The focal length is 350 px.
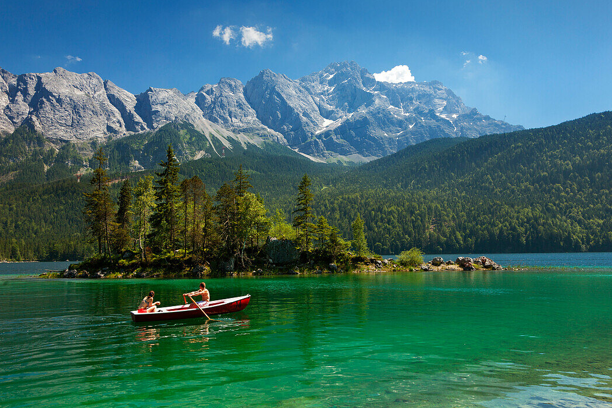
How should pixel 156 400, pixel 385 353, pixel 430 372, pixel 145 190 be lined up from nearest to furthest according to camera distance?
pixel 156 400, pixel 430 372, pixel 385 353, pixel 145 190

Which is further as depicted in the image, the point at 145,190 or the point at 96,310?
the point at 145,190

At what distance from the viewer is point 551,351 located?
53.8 ft

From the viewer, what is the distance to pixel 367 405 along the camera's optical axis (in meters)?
10.3

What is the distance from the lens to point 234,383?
40.8 feet

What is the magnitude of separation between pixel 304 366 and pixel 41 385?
953 cm

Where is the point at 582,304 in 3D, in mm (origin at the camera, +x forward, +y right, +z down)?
(31353, 24890, 9081)

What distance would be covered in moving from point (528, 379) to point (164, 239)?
249 feet

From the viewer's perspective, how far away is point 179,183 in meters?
79.2

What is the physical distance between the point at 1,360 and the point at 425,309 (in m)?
27.2

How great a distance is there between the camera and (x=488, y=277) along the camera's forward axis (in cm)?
6251

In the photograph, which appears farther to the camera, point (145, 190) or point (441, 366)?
point (145, 190)

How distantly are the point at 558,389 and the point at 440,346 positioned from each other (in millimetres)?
6450

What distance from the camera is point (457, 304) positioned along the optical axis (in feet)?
105

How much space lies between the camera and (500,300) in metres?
34.1

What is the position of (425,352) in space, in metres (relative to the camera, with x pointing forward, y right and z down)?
(16.43, 5.63, 7.03)

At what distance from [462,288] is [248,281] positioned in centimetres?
3235

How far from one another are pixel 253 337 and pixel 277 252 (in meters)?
58.6

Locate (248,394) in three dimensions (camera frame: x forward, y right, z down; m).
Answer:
(11.35, -1.88, 6.19)

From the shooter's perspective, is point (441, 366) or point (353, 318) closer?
point (441, 366)

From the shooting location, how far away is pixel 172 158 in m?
76.4

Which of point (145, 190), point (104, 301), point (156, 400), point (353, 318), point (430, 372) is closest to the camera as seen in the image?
point (156, 400)

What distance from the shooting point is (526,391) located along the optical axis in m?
11.4
